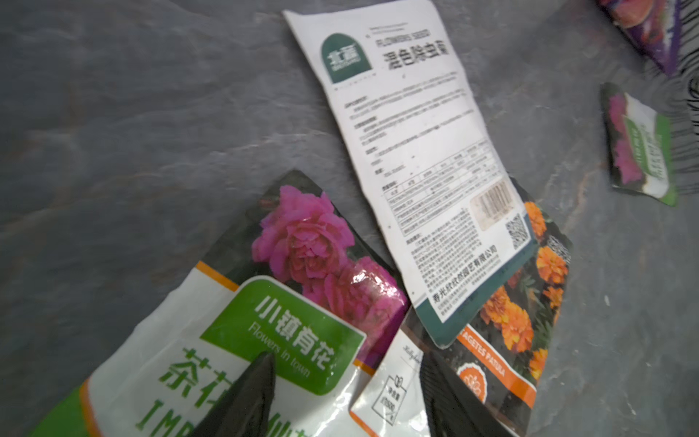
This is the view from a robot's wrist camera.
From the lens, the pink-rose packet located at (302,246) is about 4.2 in away.
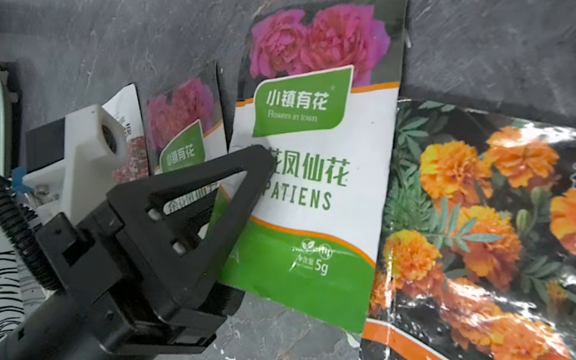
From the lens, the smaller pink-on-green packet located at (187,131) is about 12.7 in away.
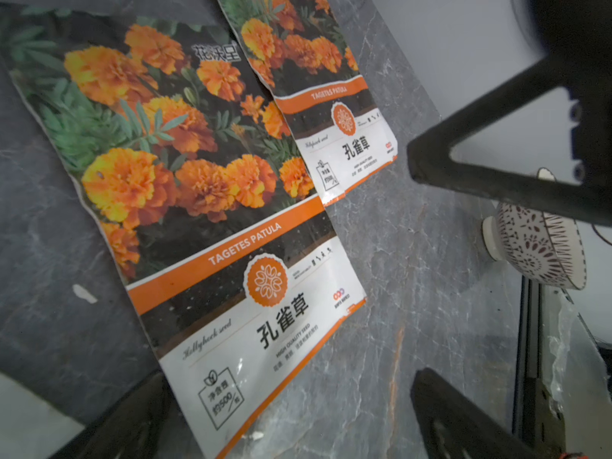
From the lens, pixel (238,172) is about 5.2 in away.
